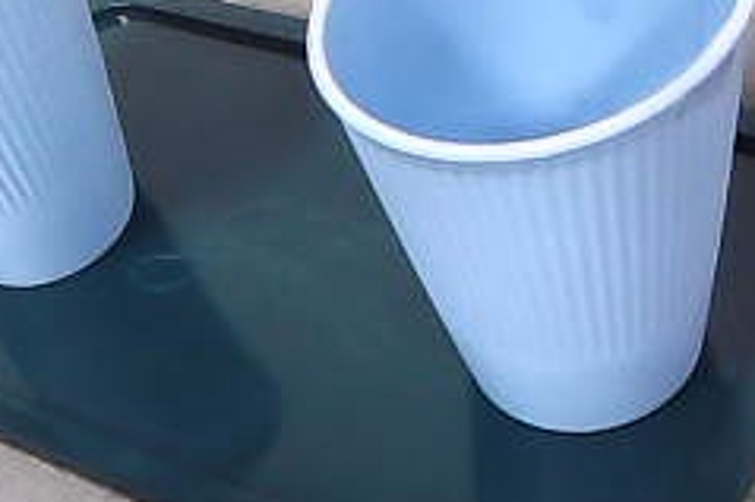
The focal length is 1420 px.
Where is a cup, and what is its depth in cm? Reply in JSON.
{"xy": [529, 33], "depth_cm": 31.7}
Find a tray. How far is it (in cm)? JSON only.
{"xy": [247, 370], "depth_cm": 36.9}
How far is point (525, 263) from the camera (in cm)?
27.5
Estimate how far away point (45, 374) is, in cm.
38.6
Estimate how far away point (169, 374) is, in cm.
37.5
